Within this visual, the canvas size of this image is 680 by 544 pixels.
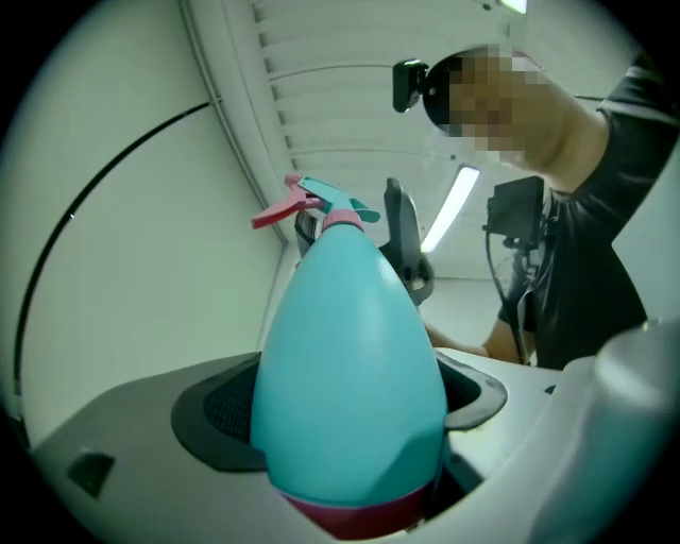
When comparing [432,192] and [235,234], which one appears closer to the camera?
[235,234]

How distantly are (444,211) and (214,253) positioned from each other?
2.048 meters

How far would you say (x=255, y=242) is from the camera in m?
1.496

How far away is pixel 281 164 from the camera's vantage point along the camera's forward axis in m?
1.353

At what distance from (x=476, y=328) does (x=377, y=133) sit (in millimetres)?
3226

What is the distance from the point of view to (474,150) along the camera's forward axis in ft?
3.603

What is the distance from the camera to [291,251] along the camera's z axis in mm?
2133

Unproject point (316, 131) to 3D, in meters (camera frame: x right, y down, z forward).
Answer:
(-0.271, -1.321, 1.206)

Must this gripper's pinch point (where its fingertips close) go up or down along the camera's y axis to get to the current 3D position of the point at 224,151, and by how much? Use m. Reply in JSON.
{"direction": "up", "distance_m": 1.009}

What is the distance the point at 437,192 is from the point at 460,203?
47.1 cm

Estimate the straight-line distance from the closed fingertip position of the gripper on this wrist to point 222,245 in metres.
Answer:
1.392

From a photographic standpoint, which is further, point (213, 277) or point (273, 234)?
point (273, 234)

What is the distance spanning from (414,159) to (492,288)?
294.1 centimetres

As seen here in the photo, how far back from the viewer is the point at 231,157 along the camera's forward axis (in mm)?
996

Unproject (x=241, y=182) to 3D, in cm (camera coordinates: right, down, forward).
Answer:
(-92.9, -81.0, 118.7)

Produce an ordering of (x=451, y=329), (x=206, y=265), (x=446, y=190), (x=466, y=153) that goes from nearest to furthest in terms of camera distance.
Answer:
(x=206, y=265), (x=466, y=153), (x=446, y=190), (x=451, y=329)

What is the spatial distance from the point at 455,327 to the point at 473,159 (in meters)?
2.481

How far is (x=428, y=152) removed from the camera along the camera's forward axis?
4.111 ft

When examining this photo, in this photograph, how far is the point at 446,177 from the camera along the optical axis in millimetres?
1433

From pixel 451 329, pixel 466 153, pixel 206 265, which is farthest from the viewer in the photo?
pixel 451 329

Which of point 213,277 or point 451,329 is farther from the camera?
point 451,329

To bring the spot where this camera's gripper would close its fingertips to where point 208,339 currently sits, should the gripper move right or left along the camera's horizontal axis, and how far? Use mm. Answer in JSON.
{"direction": "left", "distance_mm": 1019}

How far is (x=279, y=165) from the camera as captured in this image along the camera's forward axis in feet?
4.428

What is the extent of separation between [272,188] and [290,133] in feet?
1.898

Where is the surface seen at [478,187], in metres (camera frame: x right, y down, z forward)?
(1.462, -0.928, 1.336)

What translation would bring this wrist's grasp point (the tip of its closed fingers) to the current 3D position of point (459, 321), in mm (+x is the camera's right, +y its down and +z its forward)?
(1988, 810, 2284)

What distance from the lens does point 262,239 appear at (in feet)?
5.339
